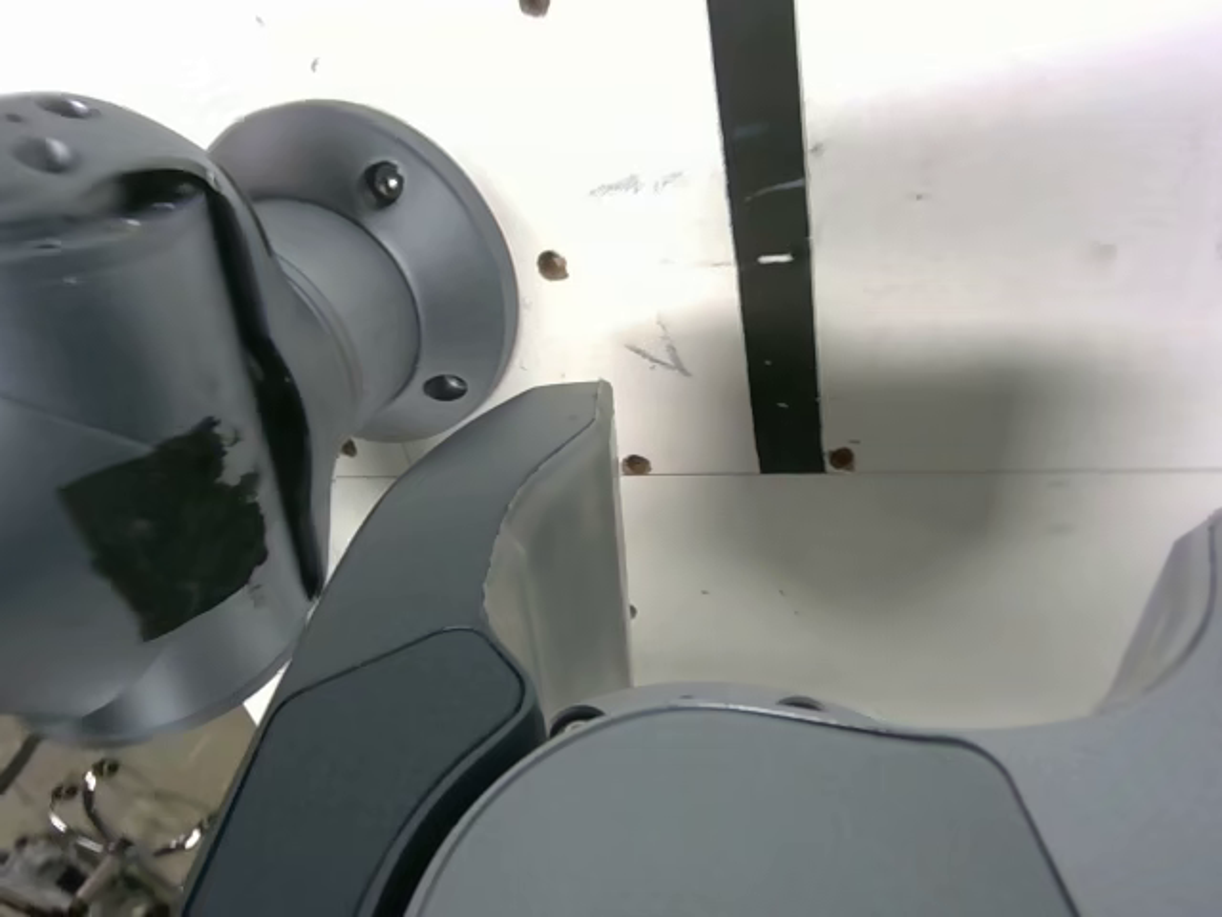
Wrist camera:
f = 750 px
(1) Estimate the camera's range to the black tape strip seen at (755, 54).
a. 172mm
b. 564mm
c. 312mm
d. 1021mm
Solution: a. 172mm
